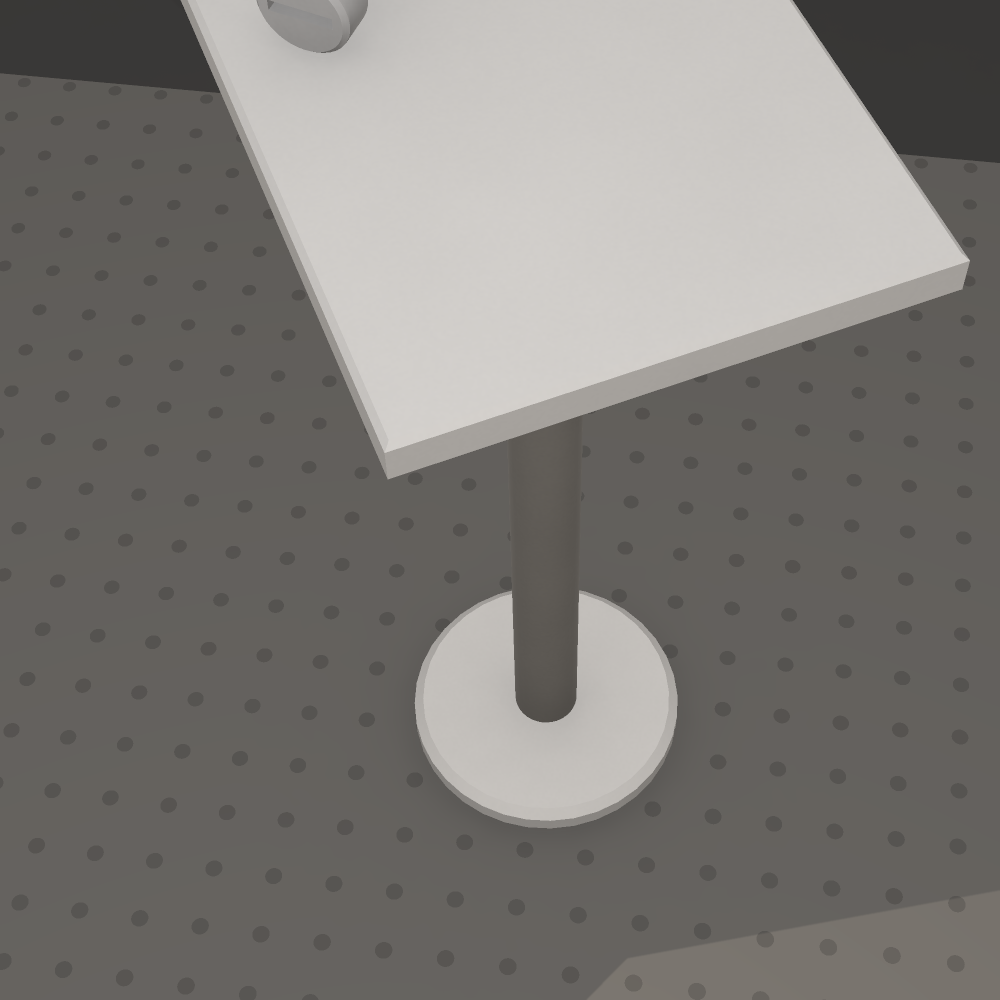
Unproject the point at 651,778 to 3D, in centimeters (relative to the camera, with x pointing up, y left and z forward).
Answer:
(-6.1, -3.3, 43.1)

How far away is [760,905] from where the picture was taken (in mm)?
418

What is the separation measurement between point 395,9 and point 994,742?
0.752ft

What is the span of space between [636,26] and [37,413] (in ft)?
0.816

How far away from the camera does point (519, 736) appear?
432 millimetres

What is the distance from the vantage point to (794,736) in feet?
1.442

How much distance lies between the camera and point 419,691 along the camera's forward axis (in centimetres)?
44.0

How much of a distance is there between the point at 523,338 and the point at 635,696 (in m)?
0.191

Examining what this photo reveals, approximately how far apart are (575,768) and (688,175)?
0.186 m

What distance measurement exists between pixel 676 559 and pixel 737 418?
0.044 meters

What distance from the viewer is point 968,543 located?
46.6 cm

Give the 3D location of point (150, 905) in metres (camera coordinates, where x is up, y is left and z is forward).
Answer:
(-0.086, 0.074, 0.421)

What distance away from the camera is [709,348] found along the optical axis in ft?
0.849

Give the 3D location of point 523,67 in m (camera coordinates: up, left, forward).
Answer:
(0.063, -0.003, 0.286)

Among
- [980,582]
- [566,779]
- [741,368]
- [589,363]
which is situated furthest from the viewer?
[741,368]

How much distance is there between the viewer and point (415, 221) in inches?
10.63

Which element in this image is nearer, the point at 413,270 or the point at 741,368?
the point at 413,270

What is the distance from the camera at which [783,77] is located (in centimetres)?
28.3

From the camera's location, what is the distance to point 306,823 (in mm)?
431

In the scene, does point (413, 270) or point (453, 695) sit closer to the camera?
point (413, 270)

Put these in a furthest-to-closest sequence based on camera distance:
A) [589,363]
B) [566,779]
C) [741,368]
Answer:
[741,368] → [566,779] → [589,363]

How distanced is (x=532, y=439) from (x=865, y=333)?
182 mm

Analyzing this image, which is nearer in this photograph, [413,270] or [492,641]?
[413,270]
